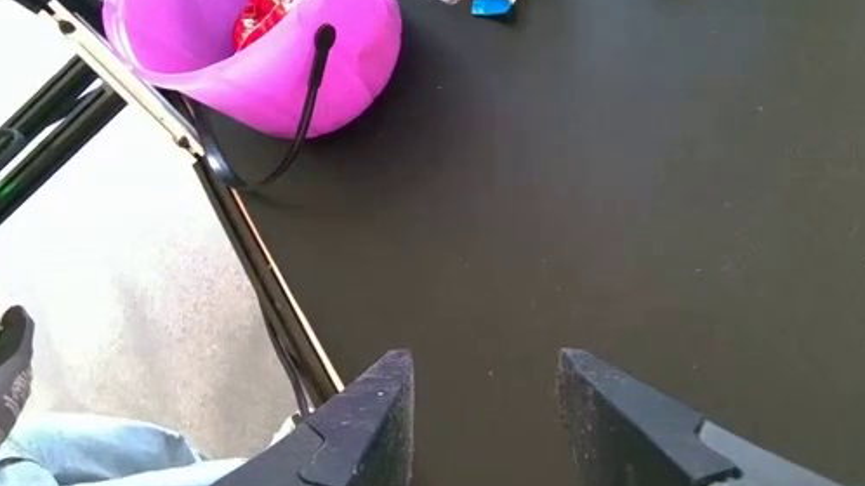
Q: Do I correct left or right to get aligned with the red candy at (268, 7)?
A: left
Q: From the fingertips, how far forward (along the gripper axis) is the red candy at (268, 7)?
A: about 0.386 m
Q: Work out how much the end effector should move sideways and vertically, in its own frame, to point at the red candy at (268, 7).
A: left by 0.145 m, up by 0.100 m
